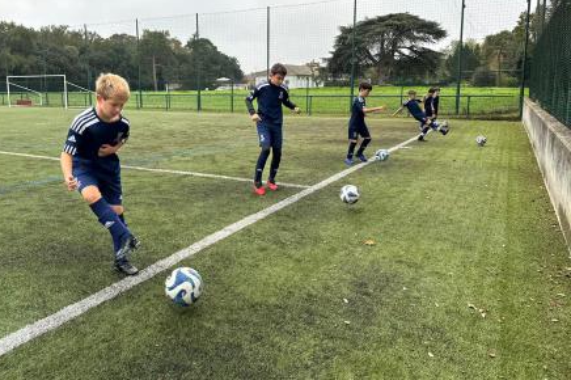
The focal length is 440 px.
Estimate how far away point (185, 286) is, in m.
2.920
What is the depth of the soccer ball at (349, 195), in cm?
532.4
